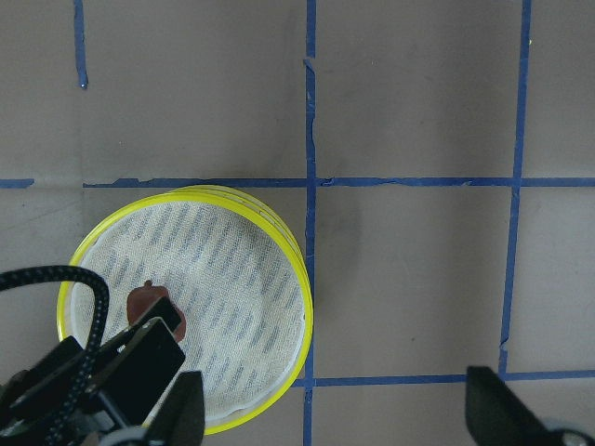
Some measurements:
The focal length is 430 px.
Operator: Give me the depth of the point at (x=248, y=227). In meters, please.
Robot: Approximately 0.398 m.
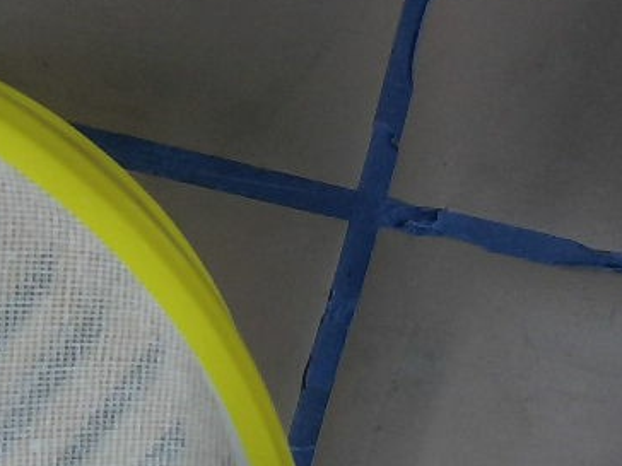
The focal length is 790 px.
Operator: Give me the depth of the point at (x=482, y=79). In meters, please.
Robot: Approximately 0.261 m.
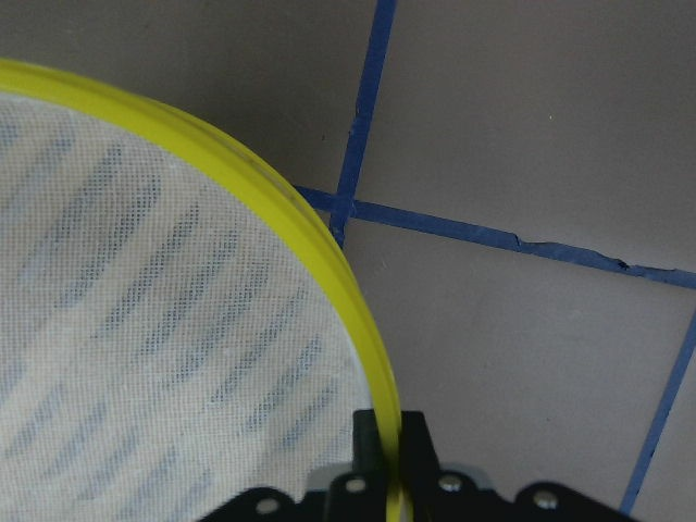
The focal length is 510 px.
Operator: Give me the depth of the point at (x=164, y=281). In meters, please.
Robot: Approximately 0.166 m.
